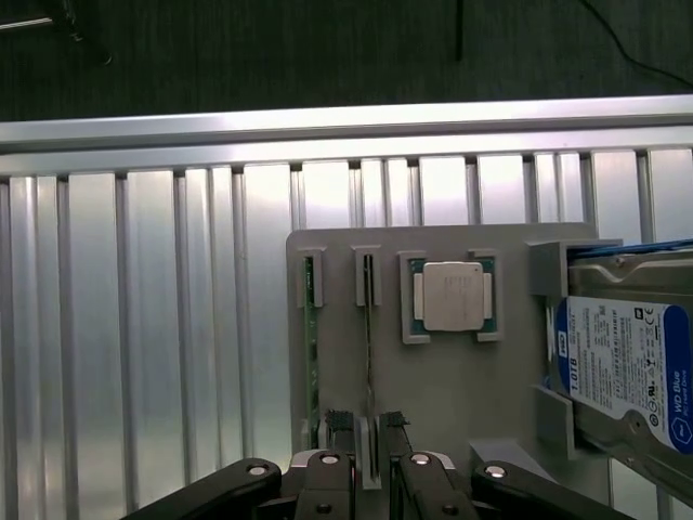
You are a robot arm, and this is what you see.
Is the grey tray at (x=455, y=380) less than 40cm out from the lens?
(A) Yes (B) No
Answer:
(A) Yes
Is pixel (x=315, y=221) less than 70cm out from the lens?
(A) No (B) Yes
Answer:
(B) Yes
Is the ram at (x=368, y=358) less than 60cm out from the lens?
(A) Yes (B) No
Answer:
(A) Yes
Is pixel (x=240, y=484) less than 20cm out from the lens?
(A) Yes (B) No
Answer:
(A) Yes
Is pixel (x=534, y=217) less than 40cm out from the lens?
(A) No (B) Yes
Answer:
(B) Yes
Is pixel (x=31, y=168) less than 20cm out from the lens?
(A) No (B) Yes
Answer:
(A) No
